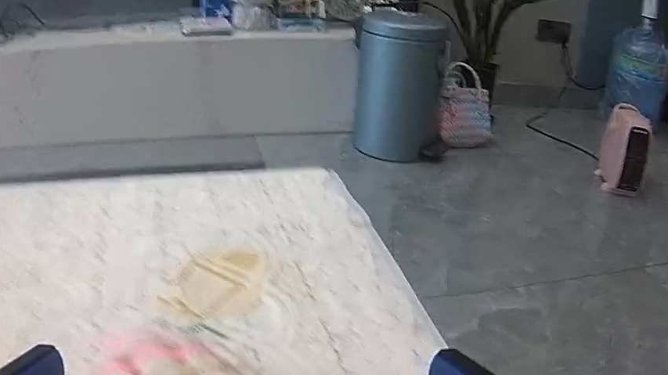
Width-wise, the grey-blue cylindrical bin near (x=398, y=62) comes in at 0.21 meters.
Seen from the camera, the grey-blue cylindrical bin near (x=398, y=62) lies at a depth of 1.40 meters.
